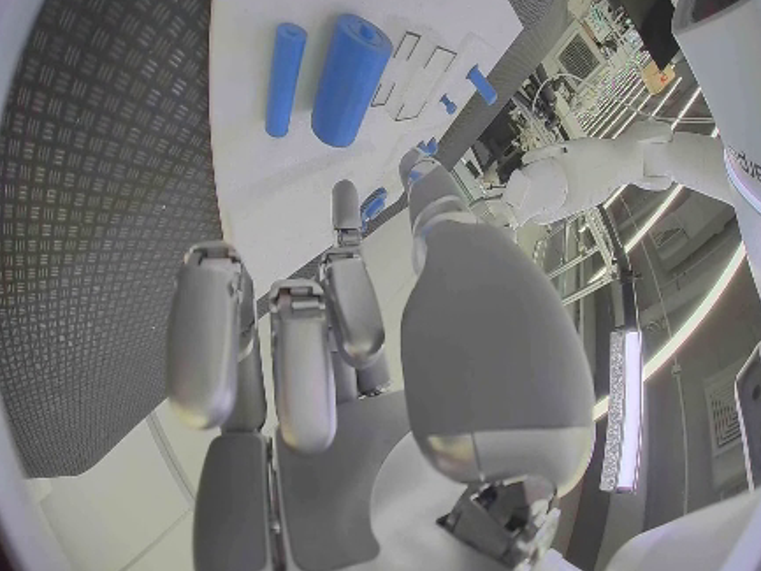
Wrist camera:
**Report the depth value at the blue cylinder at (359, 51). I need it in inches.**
3.8 in.

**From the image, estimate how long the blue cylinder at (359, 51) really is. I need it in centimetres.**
6.1 cm.

